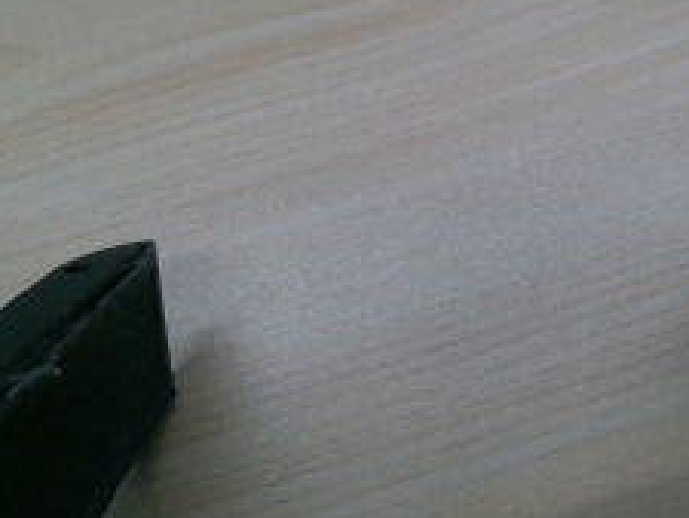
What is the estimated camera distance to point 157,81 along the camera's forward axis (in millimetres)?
132

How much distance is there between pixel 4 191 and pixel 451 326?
0.083 metres

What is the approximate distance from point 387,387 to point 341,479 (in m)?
0.015

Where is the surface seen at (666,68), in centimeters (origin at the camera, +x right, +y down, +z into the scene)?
(6.1, -3.6, 11.9)

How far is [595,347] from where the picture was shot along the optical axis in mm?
101

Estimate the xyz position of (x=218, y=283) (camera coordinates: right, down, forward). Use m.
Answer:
(-0.020, 0.004, 0.113)

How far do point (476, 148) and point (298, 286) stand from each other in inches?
1.57

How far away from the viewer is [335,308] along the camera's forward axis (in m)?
0.109

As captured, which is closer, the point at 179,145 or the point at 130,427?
the point at 130,427

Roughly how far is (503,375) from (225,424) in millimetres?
43

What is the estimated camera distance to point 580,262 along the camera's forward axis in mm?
106

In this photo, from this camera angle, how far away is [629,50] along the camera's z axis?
12.2 cm

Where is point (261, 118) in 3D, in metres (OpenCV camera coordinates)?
(-0.015, -0.026, 0.125)

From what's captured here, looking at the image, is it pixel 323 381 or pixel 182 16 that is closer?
pixel 323 381

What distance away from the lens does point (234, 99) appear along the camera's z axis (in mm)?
128

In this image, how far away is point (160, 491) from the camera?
0.331ft

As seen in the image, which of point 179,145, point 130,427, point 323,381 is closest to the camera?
point 130,427

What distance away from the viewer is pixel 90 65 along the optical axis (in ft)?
0.443

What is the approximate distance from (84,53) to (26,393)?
91mm

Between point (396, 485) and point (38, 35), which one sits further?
point (38, 35)

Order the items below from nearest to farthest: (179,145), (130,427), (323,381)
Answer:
1. (130,427)
2. (323,381)
3. (179,145)

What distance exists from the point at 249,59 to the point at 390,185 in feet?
0.131

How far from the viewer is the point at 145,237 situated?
11.8 centimetres
